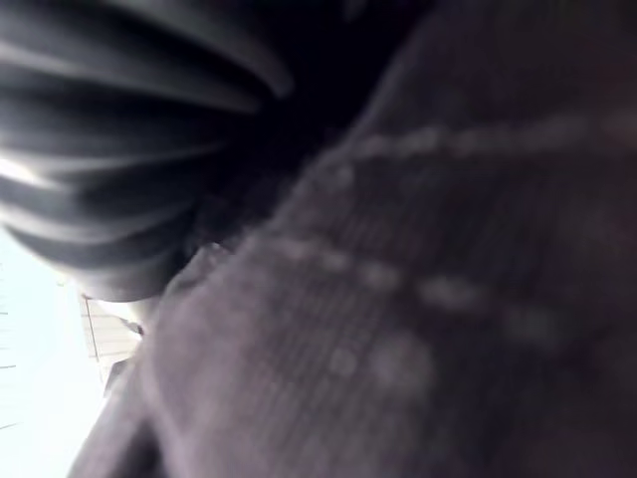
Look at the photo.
<question>please estimate depth for pixel [626, 153]
Answer in centimetres. Just the number.</question>
<answer>7.3</answer>
<question>Straight-line distance, pixel [159, 336] to pixel [74, 177] (centimetres)? Just the number.</question>
<answer>6.5</answer>
<question>What distance is pixel [74, 177] from the camera at (centimetres)? Just the number.</question>
<answer>5.2</answer>
<question>Depth ordering question: pixel [159, 336] in front of pixel [352, 393] relative to the camera?</question>
<answer>no</answer>
<question>Need depth of pixel [595, 433] from the camera. Answer in centimetres. Just the number.</question>
<answer>4.2</answer>
